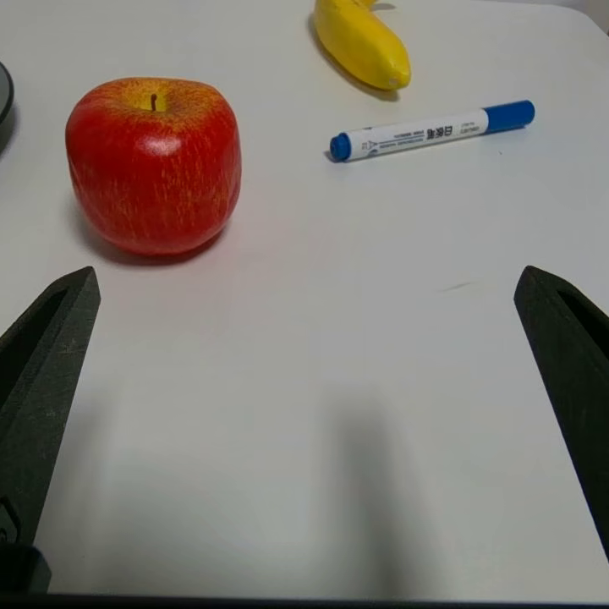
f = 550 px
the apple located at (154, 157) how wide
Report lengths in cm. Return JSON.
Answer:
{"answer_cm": 7.3}
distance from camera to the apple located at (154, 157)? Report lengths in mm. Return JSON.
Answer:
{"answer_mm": 216}
